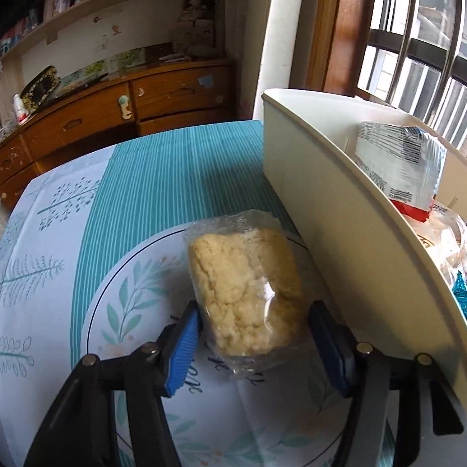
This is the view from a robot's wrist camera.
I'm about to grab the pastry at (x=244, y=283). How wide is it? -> 5.5 centimeters
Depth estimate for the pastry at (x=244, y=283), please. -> 11.2 centimeters
